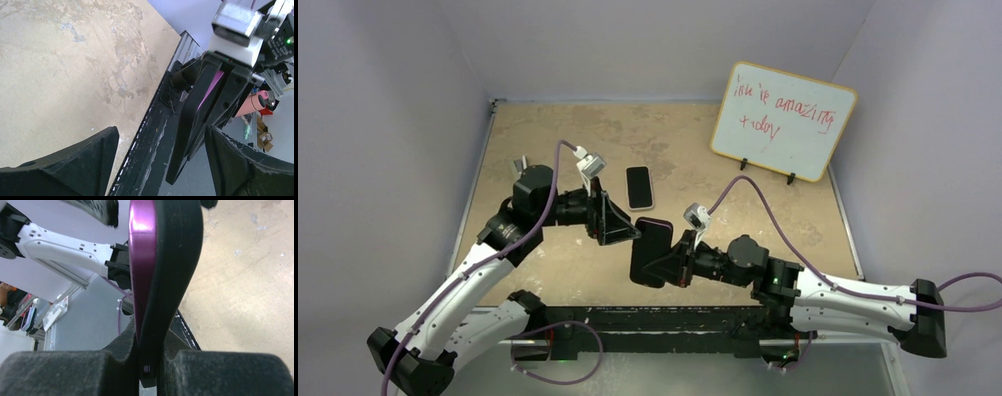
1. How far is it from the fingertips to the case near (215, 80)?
Around 9.1 centimeters
